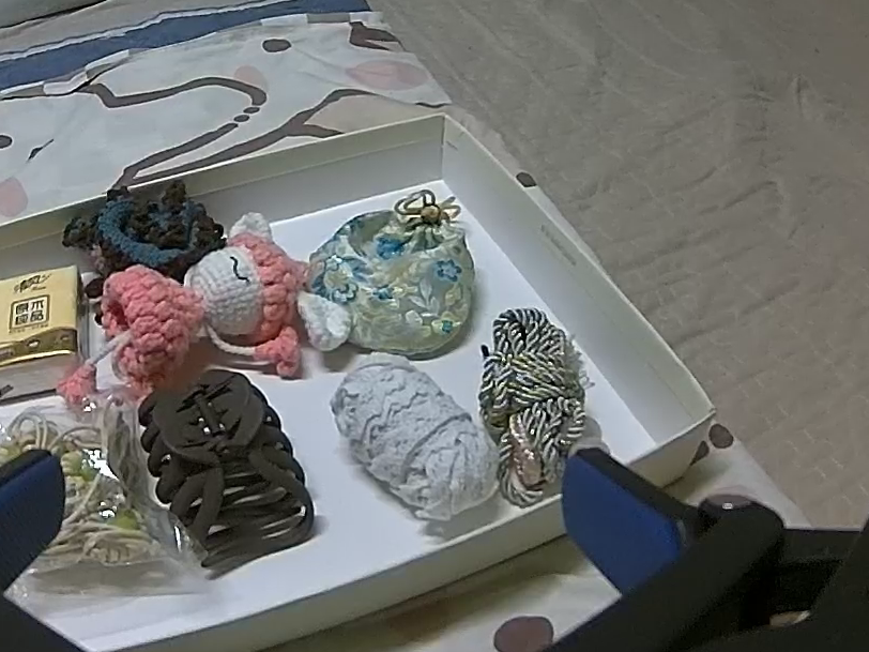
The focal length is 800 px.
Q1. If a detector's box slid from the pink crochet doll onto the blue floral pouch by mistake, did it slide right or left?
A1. right

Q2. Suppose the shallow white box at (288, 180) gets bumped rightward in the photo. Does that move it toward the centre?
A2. yes

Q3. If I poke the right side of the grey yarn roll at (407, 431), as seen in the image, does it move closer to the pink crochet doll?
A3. yes

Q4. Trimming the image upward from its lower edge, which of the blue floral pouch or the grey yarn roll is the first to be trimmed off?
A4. the grey yarn roll

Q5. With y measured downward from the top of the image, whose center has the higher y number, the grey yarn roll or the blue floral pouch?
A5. the grey yarn roll

